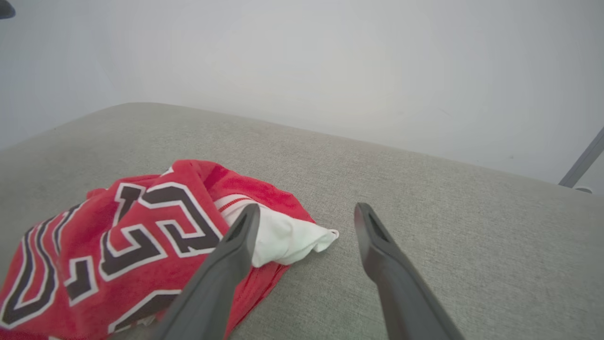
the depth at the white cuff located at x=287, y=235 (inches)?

5.7 inches.

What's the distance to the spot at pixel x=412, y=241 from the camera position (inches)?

8.4 inches.

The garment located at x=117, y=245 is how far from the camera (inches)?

4.6 inches.

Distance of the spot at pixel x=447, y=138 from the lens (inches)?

18.9 inches.

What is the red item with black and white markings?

It is a crumpled piece of fabric, probably a garment.

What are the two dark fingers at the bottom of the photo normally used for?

Gripping and picking up objects

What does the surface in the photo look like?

A plain, grey, finely textured surface

